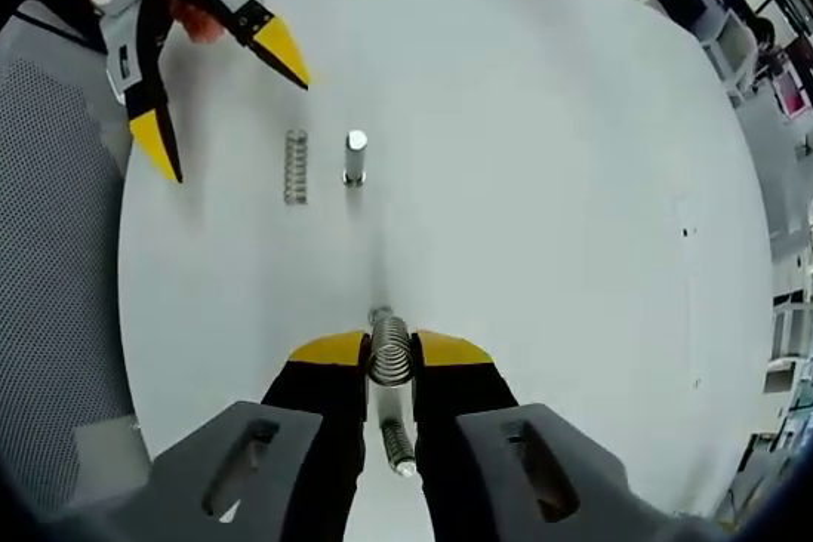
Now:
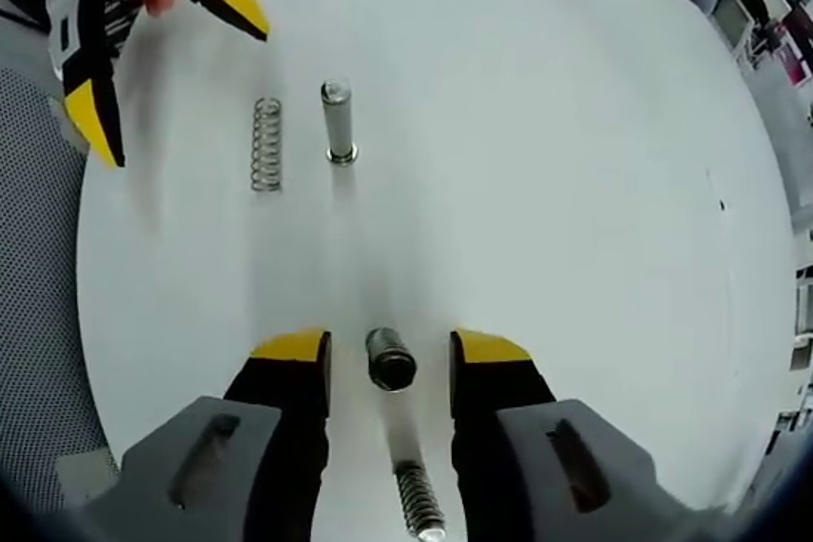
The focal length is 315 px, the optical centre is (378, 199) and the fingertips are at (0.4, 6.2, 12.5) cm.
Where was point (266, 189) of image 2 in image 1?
[295, 203]
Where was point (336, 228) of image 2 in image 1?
[348, 237]
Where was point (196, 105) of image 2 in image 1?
[234, 128]
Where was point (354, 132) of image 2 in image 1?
[365, 163]
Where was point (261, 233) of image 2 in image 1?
[290, 237]
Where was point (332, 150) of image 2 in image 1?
[347, 174]
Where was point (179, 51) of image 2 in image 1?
[217, 76]
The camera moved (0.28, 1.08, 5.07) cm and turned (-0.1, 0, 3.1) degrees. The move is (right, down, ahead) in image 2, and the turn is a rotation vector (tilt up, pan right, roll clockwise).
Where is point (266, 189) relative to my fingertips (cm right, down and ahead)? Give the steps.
Same point in image 1: (295, 203)
Lens distortion: too large to triangulate
Estimated depth ≈ 16.1 cm
Right of the camera ≈ -6.0 cm
Down from the camera ≈ -0.5 cm
Offset = (right, down, depth) - fingertips = (-6.0, -0.5, 16.1) - (0.4, 6.2, 12.5) = (-6.4, -6.7, 3.6) cm
Between the fingers? no
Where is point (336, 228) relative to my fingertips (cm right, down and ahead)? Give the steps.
Same point in image 1: (348, 237)
Lens distortion: small
Corrected for the turn = (348, 237) rotated by (0.1, 0, -3.1) degrees = (350, 238)
Shift in x = 350 - 336 = 14 px
Pixels from centre = 350 - 378 = -28 px
Depth = (focal length · move right - pixels from centre · move ahead) / shift = (315 · 0.28 - (-28) · 5.07) / 14 = (88.2 - (-141.96)) / 14 = 230.16 / 14 = 16.4 cm
Right of the camera = (x - centre x) · depth / focal length = (336 - 378) · 16.4 / 315 = -2.2 cm
Down from the camera = (y - centre y) · depth / focal length = (228 - 199) · 16.4 / 315 = 1.5 cm
Offset = (right, down, depth) - fingertips = (-2.2, 1.5, 16.4) - (0.4, 6.2, 12.5) = (-2.6, -4.7, 3.9) cm
Between the fingers? no
